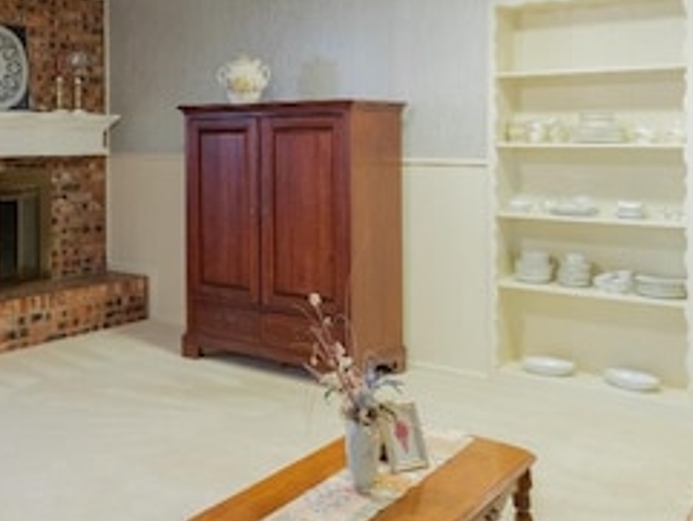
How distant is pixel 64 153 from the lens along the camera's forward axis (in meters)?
6.15

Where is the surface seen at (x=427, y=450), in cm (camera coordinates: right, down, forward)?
(21, 55, 290)

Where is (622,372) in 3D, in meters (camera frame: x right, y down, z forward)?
(1.36, 0.54, 5.13)

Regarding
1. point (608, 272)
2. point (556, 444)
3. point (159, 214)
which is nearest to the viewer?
point (556, 444)

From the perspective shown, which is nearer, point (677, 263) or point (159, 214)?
point (677, 263)

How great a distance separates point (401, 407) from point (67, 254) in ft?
14.2

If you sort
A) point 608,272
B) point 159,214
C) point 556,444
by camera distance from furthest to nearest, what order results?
point 159,214 > point 608,272 > point 556,444

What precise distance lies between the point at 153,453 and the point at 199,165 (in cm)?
211

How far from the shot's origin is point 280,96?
5809mm

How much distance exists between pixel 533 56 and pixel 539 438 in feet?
7.04

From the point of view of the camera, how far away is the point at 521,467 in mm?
2891

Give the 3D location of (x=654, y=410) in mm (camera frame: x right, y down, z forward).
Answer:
(1435, 685, 4900)

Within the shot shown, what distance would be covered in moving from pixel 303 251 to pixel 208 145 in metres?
0.92

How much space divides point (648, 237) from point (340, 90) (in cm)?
189

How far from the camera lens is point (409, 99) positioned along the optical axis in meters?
5.39

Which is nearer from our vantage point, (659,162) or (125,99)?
(659,162)

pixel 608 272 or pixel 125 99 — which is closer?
pixel 608 272

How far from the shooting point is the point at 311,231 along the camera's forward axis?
16.7ft

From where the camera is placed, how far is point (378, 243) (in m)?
5.26

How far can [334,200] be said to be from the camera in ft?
16.4

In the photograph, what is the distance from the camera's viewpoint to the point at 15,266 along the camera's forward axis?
236 inches

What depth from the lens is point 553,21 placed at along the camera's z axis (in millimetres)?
5165

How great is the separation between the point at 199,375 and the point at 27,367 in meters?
1.03
